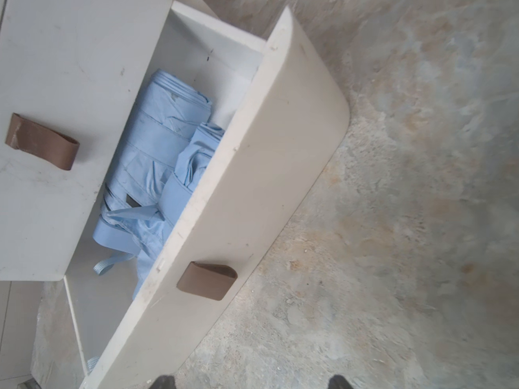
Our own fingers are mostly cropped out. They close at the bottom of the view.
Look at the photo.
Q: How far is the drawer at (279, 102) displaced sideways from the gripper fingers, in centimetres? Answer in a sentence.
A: Lining my fingers up with the drawer at (279, 102) takes a sideways move of 1.3cm to the right.
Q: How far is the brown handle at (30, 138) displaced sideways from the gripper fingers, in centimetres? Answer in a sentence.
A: Lining my fingers up with the brown handle at (30, 138) takes a sideways move of 14.7cm to the left.
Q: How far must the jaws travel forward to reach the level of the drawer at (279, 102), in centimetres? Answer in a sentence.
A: Along the gripper's pointing direction, the drawer at (279, 102) lies ahead of the fingertips by 7.7cm.
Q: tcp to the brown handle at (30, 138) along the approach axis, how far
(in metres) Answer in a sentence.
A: Only counting the approach direction, the brown handle at (30, 138) is forward of the fingertip plane by 0.119m.
